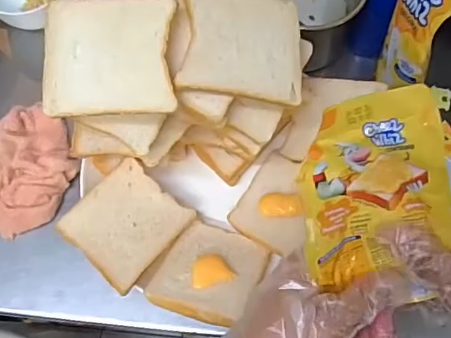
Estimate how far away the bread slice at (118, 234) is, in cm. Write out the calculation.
Endpoints: (89, 260), (161, 188)
Real size ≈ 8.8 cm
Size in pixels = √((161 − 89)² + (260 − 188)²) = 102 px
Focal length ≈ 480 px
Depth = focal length × real size ÷ size in pixels = 480 × 8.8 ÷ 102 = 41.4 cm
